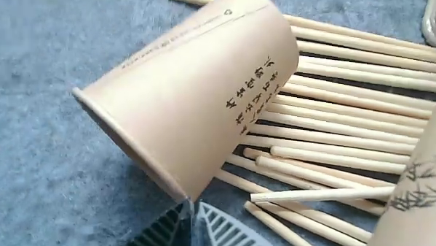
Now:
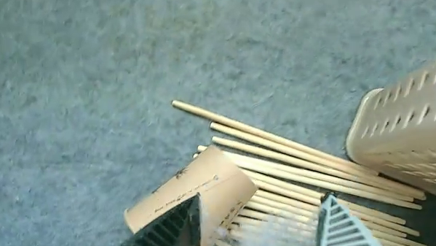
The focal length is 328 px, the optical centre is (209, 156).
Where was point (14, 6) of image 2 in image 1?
out of view
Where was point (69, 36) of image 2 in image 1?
out of view
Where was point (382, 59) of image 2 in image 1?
out of view
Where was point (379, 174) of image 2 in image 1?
out of view
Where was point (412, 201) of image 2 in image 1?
out of view
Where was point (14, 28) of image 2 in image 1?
out of view
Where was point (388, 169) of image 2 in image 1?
out of view
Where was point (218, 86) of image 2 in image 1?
out of view
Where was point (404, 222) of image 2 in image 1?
out of view
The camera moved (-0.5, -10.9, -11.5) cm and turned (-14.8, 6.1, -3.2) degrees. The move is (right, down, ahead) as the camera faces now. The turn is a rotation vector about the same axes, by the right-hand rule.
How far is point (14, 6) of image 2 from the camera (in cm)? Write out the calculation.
In image 1: out of view, so can't triangulate
Depth by eye ≈ 31.5 cm
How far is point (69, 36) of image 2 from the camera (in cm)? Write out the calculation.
In image 1: out of view, so can't triangulate
Depth by eye ≈ 31.0 cm
